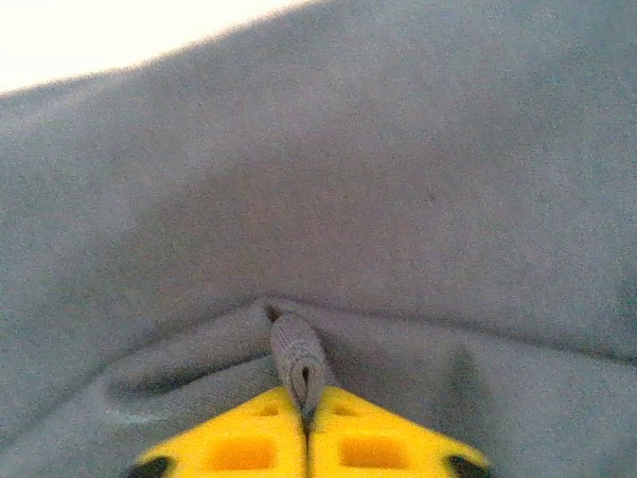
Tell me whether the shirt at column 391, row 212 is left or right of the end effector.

right

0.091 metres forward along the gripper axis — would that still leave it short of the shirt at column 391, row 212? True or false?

False

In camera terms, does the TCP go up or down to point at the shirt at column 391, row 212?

up

